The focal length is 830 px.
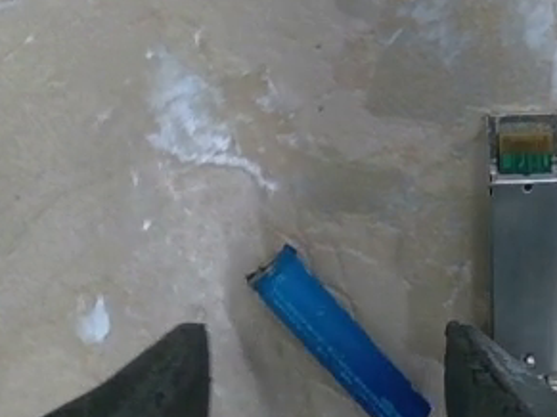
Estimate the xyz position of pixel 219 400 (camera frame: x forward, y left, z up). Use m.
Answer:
(0.172, 0.012, -0.039)

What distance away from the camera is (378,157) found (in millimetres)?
155

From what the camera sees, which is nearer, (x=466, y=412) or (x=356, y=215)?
(x=466, y=412)

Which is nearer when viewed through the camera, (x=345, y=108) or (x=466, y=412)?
(x=466, y=412)

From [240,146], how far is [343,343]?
0.139 ft

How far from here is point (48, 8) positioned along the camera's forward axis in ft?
0.526

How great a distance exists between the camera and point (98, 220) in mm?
168

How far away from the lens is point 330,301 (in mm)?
161

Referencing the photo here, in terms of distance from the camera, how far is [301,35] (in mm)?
153

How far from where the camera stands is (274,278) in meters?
0.159

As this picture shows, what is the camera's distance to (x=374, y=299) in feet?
0.530

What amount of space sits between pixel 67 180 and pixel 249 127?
3.8cm

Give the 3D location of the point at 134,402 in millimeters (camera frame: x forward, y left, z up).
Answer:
(100, 17, -23)

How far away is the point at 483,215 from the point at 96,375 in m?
0.086

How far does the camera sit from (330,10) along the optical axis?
0.495 ft

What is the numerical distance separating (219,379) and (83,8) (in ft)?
0.255

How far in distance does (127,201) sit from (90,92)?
0.022m

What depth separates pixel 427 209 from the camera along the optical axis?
15.6cm

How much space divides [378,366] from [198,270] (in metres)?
0.040

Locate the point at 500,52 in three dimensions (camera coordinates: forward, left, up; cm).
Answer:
(14.7, -4.0, 2.8)
